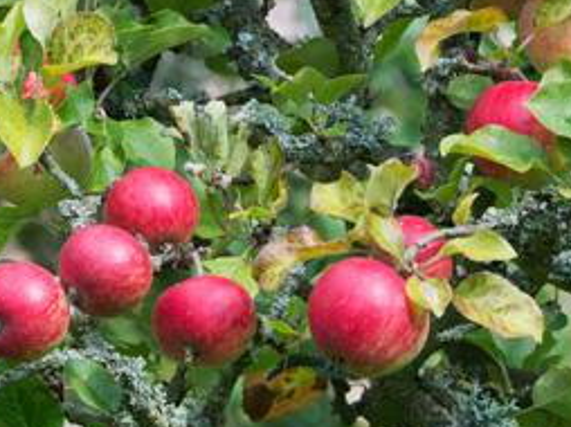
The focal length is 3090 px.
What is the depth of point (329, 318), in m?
1.536
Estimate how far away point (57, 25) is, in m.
1.633
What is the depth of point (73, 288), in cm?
158.2
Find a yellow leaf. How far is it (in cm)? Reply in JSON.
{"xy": [455, 28], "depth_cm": 166.8}
